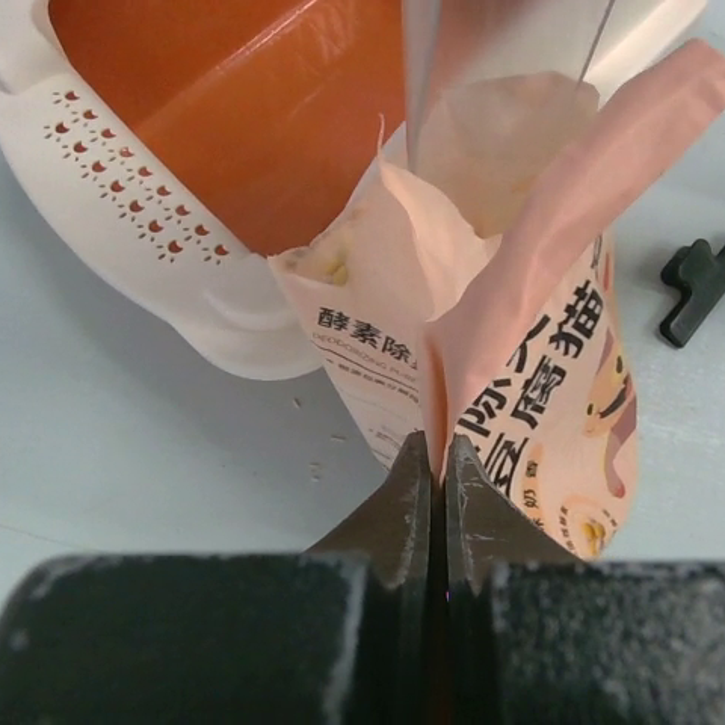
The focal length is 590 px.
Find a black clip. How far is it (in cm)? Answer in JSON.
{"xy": [703, 275], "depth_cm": 41.3}
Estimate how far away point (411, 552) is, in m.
0.08
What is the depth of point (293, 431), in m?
0.39
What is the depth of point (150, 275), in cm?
29.4
